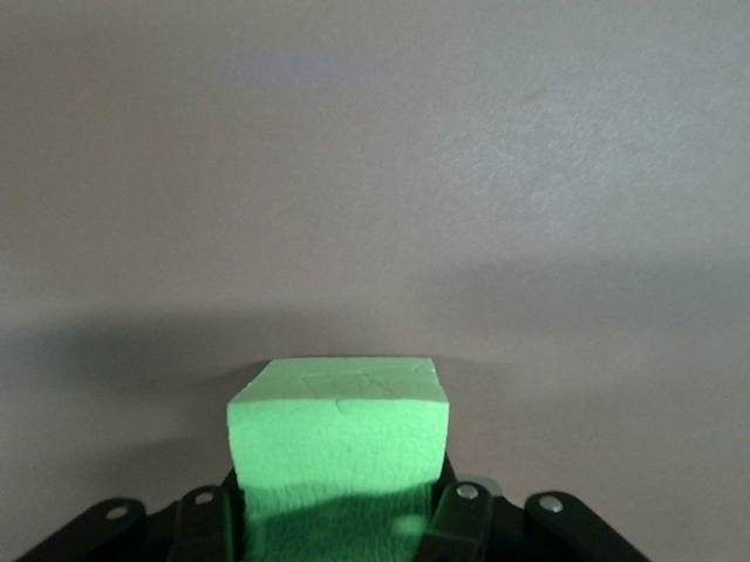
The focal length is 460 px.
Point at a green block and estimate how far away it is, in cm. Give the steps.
Position in the image: (336, 439)
Edge pixels: (233, 460), (442, 460)
Span in the image = 442 - 233 = 209 px
Physical span: about 5.4 cm
Depth = focal length * physical span / span in the image = 460 * 5.4 / 209 = 11.9 cm
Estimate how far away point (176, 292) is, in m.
0.18
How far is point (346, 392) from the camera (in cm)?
12.2
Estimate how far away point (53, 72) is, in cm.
17.6
